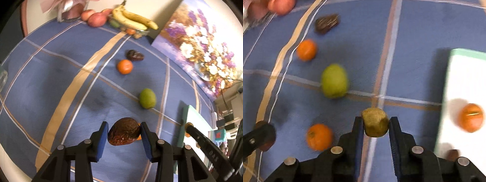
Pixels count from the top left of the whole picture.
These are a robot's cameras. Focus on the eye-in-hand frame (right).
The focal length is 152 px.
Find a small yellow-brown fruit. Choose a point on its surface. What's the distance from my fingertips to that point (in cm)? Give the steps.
Where the fingertips would meet: pixel (375, 124), depth ≈ 12.9 cm
Small yellow-brown fruit: pixel (375, 122), depth ≈ 11.5 cm
Forward = object depth - fingertip depth = 11.5 - 12.9 = -1.4 cm
Right of the fingertips ≈ -0.1 cm
Down from the fingertips ≈ -0.5 cm
Distance = √(forward² + right² + down²) = √((-1.4)² + (-0.1)² + (-0.5)²) = 1.5 cm
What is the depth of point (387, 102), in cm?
19.8
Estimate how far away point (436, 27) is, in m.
0.234
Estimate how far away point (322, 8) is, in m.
0.333
